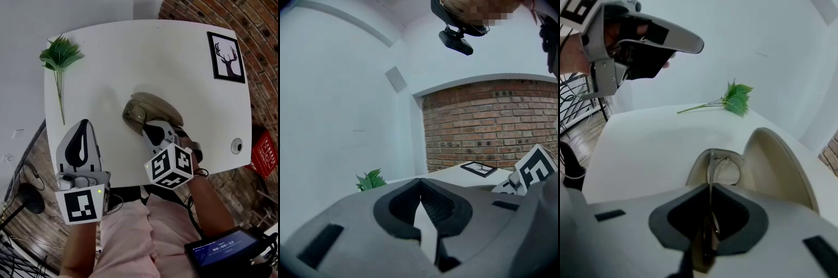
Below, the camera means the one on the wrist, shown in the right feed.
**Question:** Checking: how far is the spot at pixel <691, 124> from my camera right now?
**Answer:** Somewhere near 11 inches.

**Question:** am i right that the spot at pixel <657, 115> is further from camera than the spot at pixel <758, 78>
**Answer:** No.

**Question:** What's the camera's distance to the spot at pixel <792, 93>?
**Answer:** 15 inches.

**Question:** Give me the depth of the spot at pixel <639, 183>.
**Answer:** The spot at pixel <639, 183> sits about 6 inches away.

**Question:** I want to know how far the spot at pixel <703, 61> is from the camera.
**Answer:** About 21 inches.

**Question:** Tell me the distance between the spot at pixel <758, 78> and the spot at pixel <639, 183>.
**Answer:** Estimated: 27 inches.

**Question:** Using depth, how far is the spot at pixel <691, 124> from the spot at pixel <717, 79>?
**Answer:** About 19 inches, straight-line.

